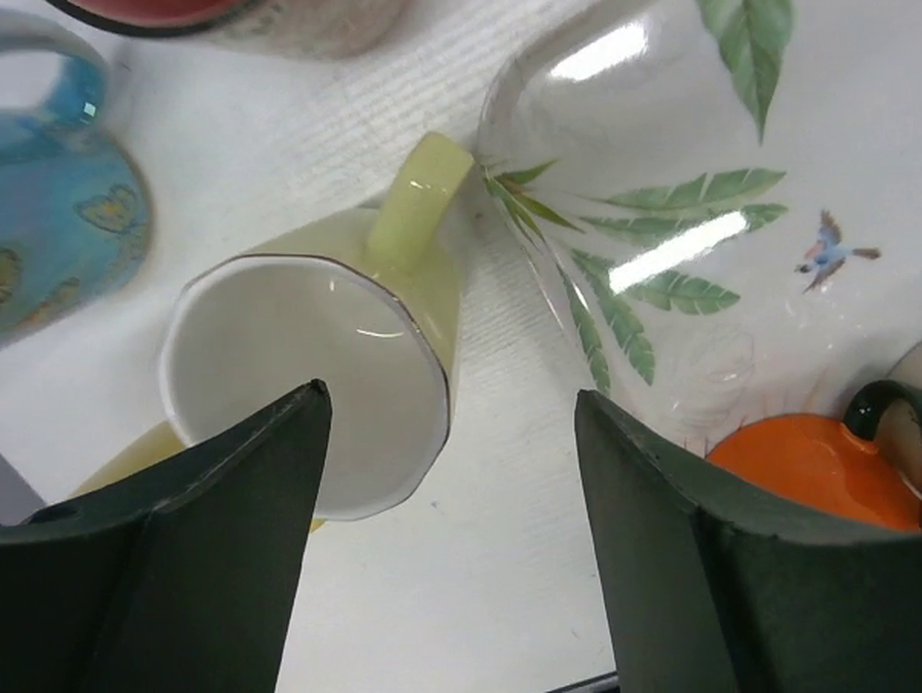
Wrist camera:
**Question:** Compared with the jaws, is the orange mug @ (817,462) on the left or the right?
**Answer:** right

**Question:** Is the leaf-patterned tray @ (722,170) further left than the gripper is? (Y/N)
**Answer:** N

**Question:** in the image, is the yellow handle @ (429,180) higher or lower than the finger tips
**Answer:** higher

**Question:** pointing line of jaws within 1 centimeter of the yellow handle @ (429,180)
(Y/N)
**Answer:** N

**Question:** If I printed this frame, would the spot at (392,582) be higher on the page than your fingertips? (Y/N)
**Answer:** N

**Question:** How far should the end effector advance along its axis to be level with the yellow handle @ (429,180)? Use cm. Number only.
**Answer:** 4.8

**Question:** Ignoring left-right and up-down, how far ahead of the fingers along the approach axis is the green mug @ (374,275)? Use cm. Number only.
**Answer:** 2.8

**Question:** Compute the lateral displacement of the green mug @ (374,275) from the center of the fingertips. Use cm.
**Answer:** left 2.0

